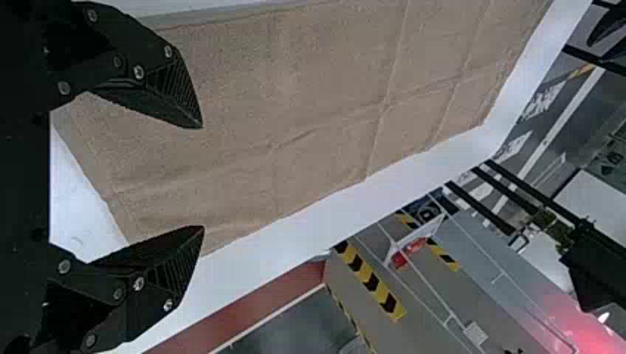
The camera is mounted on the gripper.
**What depth would a depth sensor at the camera report for point 588,151? Tell me briefly.**
Roughly 18.0ft from the viewpoint.

**Which is at less depth: point 359,164 or the towel at 318,95? Tell me briefly.**
The towel at 318,95 sits closer.

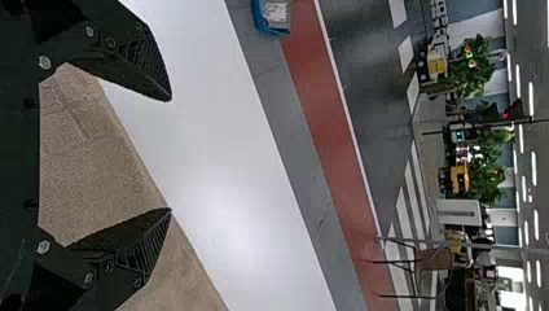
**What depth would a depth sensor at the camera report for the towel at 97,169? Tell me briefly.**
Roughly 0.8ft from the viewpoint.

**Which is at less depth: point 332,52 or point 504,34? Tell me briefly.**
Point 332,52 sits closer.

